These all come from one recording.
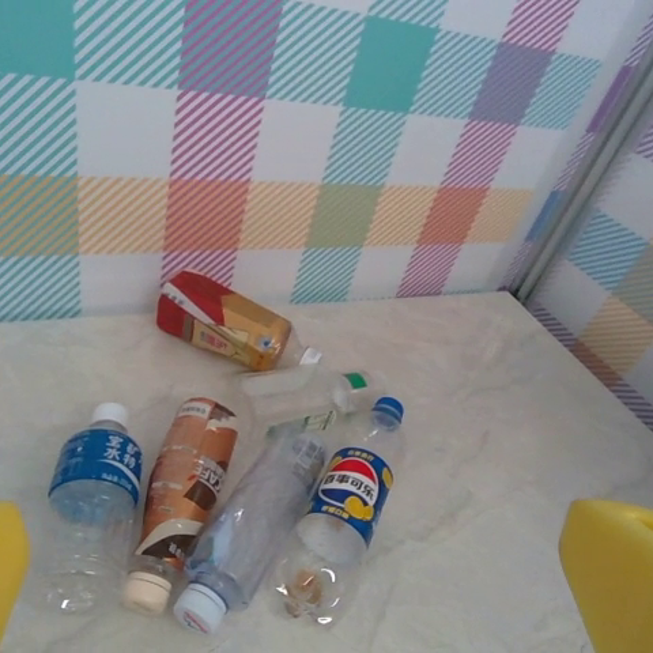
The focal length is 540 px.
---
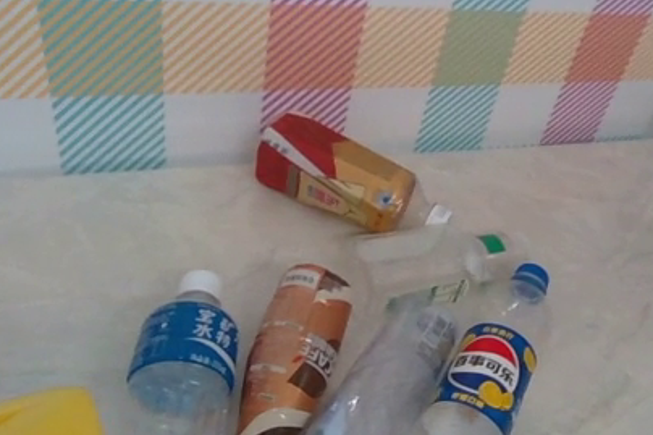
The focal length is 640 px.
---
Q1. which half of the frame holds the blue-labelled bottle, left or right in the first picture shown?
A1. Left.

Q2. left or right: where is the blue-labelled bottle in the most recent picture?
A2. Left.

